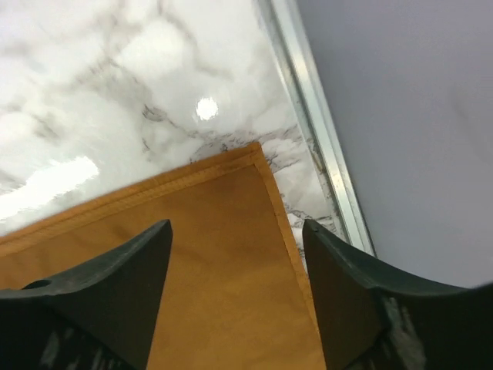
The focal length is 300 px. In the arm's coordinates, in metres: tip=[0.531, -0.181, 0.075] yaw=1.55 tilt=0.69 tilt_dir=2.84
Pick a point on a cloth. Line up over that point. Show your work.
Cloth: pixel (236, 310)
Spot straight below the gripper: (219, 197)
Offset right in the picture ~ 0.011 m
Offset up in the picture ~ -0.092 m
Picture right, in the arm's axes = (cos(yaw), sin(yaw)) = (cos(1.55), sin(1.55)) = (0.021, 1.000)
Picture up, in the arm's axes = (-sin(yaw), cos(yaw)) = (-1.000, 0.021)
Move = offset right * picture right + offset up * picture up = 0.011 * (0.021, 1.000) + (-0.092) * (-1.000, 0.021) = (0.092, 0.009) m
New position = tip + move = (0.531, -0.181) + (0.092, 0.009) = (0.623, -0.172) m
Distance to move = sqrt(0.092**2 + 0.009**2) = 0.092 m
Lined up before the move (within 0.02 m)? 0.092 >= 0.02, so no
